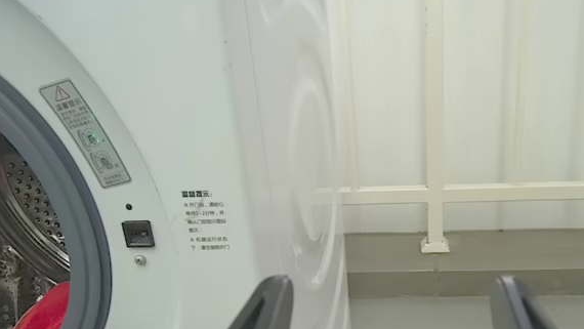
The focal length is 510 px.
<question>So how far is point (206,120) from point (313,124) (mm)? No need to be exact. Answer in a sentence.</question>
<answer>Measured point to point, point (206,120) and point (313,124) are 212 mm apart.</answer>
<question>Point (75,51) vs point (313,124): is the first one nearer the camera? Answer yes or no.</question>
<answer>Yes</answer>
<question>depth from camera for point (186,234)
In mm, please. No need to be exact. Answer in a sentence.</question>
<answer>The range from the camera to point (186,234) is 374 mm.</answer>
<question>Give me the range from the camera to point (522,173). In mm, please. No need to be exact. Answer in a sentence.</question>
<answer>Measured from the camera, point (522,173) is 1147 mm away.</answer>
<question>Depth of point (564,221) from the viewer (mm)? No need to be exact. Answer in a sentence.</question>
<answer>The depth of point (564,221) is 1199 mm.</answer>
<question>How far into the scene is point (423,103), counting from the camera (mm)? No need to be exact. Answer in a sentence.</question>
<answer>Point (423,103) sits 1140 mm from the camera.</answer>
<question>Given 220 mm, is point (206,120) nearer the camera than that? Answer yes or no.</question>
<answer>No</answer>
